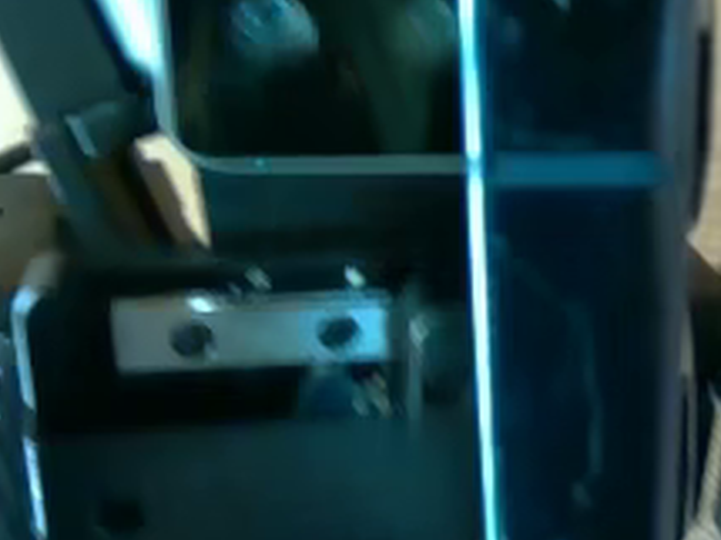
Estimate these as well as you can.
The spot at pixel <397, 303> appears at a camera distance of 0.157m.
The spot at pixel <176, 387> sits 0.165m from the camera.
The camera's distance to the spot at pixel <665, 390> comes out to 0.058m.
From where the picture was taken, the spot at pixel <454, 229> is about 0.160m away.
